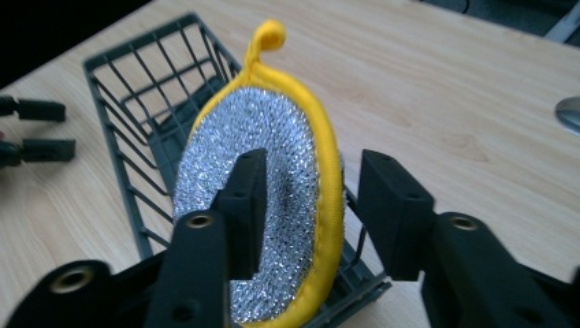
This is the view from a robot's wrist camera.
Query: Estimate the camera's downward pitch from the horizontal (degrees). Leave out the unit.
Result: 56
